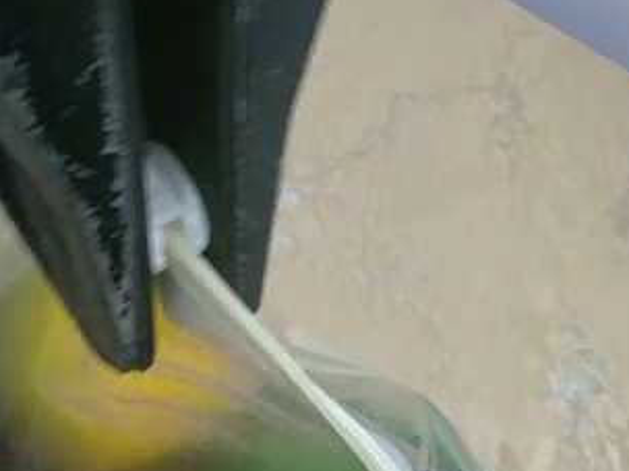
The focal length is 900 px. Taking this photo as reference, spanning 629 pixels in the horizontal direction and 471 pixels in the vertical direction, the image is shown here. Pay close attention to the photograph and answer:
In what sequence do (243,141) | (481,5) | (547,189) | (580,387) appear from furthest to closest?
(481,5)
(547,189)
(580,387)
(243,141)

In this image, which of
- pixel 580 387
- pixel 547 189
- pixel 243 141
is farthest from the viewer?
pixel 547 189

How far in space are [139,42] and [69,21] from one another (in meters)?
0.019

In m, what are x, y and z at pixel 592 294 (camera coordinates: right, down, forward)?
(0.144, 0.031, 0.450)

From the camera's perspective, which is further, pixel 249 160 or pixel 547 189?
pixel 547 189

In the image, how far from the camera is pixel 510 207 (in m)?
0.455

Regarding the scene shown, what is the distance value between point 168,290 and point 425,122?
1.163ft

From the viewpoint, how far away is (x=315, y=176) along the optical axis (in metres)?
0.420

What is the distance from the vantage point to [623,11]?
1.748 ft

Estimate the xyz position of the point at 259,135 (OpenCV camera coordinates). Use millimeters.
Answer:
(-6, -11, 101)

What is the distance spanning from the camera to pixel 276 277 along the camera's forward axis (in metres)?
0.390

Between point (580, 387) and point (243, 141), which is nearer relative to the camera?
point (243, 141)

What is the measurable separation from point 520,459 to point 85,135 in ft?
1.134

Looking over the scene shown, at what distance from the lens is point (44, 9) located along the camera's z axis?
72 millimetres

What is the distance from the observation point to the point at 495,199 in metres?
0.454

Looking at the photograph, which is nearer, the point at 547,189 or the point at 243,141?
the point at 243,141

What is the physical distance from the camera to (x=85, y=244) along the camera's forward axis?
9.9 centimetres

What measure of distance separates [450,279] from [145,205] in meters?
0.331

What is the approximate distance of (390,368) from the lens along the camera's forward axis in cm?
38.9

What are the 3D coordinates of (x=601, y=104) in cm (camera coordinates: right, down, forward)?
(16.9, -7.7, 51.5)

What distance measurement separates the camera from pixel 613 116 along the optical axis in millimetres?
515
